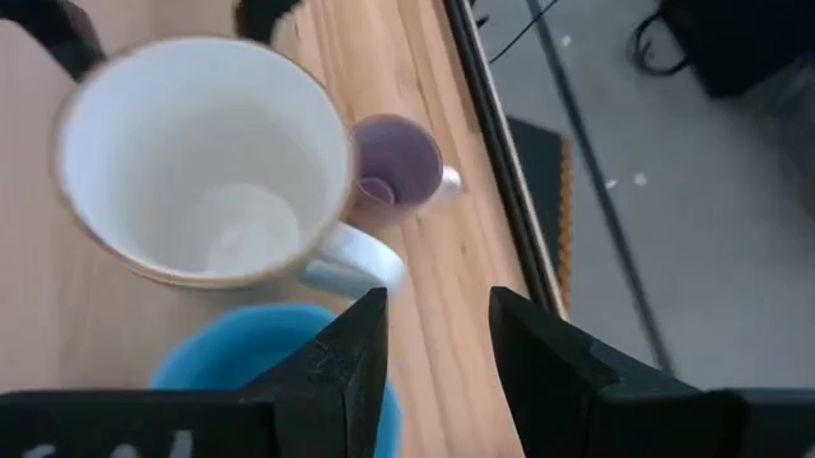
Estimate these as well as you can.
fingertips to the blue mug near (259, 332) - 92 mm.
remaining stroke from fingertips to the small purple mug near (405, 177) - 309 mm.
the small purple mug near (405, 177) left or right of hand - Left.
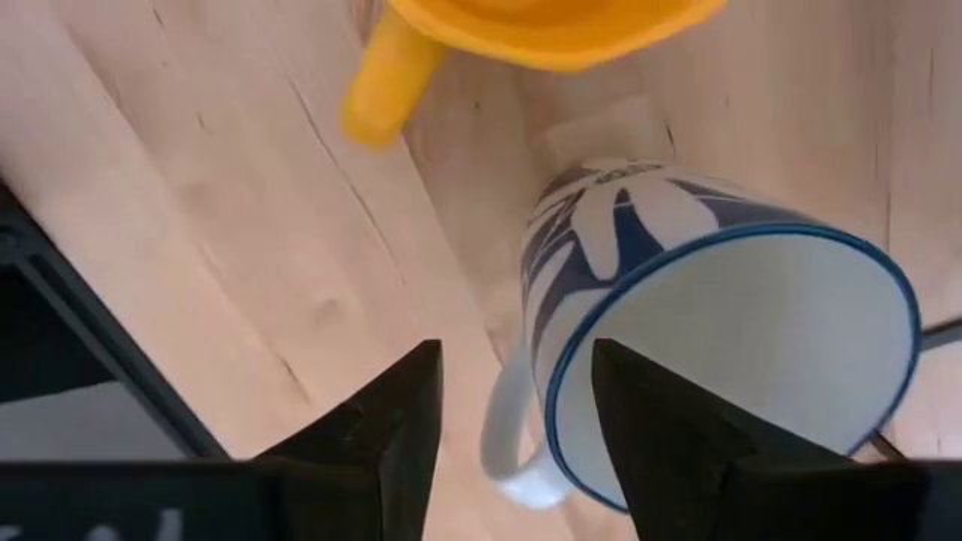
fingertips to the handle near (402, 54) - 68 mm.
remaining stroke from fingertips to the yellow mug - 9 mm.
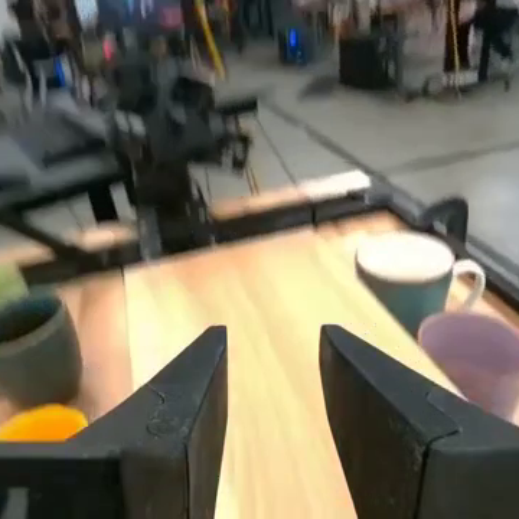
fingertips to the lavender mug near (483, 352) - 374 mm.
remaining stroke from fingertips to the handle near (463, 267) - 354 mm.
